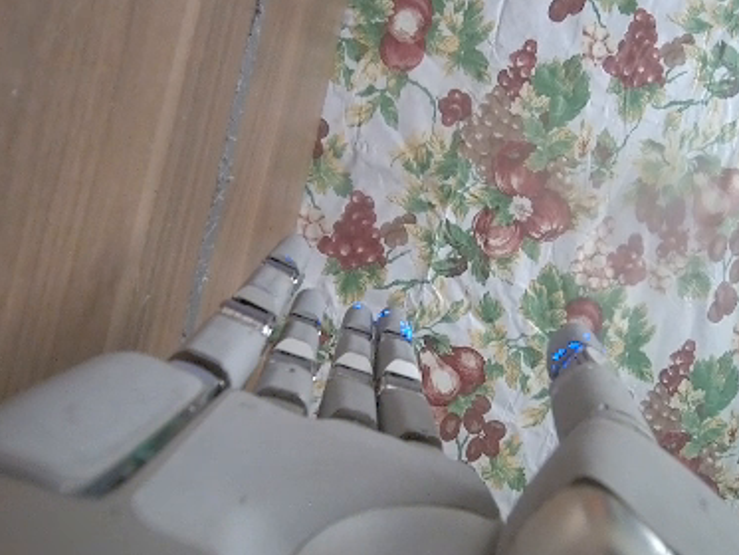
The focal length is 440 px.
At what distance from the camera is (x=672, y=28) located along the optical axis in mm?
555

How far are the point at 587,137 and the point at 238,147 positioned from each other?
445 millimetres

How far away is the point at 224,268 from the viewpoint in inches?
13.41

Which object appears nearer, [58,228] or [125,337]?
[58,228]

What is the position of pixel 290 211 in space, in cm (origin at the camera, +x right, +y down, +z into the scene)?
(-8.4, -6.6, 50.9)

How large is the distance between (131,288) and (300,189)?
327 millimetres

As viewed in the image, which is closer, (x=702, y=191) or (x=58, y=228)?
(x=58, y=228)

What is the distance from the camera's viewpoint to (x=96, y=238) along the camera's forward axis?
190 millimetres

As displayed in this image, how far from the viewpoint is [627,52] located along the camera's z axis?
556 millimetres

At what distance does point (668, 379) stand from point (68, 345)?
2.116ft

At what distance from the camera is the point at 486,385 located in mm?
555

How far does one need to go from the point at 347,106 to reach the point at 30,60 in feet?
1.471

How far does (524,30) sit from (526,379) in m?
0.409

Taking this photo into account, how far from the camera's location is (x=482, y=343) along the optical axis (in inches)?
21.89

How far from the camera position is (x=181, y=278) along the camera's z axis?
0.272 meters

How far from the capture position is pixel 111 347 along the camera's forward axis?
0.215 m

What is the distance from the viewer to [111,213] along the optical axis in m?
0.196

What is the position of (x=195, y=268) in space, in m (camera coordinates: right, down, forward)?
(-0.105, -0.004, 0.287)

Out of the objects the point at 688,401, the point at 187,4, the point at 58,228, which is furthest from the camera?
the point at 688,401

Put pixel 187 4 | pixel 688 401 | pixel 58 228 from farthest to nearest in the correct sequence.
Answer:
pixel 688 401
pixel 187 4
pixel 58 228

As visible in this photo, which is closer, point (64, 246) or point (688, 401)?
point (64, 246)

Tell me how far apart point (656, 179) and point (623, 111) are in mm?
92

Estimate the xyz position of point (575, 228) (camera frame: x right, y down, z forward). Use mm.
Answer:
(269, -57, 555)
